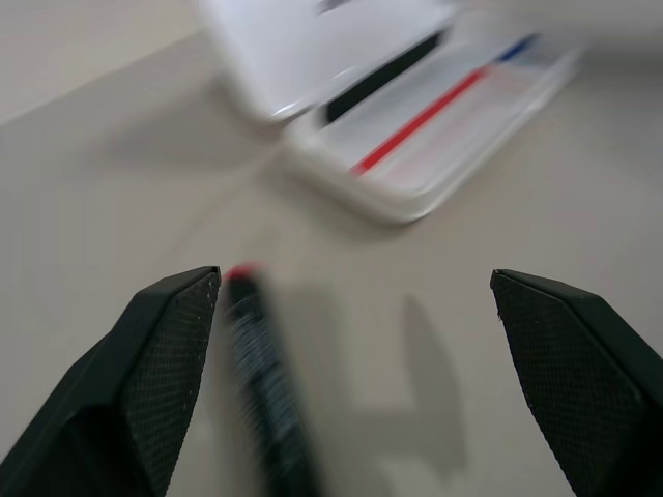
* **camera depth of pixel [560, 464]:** 7 cm.
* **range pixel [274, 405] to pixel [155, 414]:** 6 cm.
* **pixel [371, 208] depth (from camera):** 19 cm.
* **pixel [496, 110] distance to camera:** 23 cm.
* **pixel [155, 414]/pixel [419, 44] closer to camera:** Pixel [155, 414].
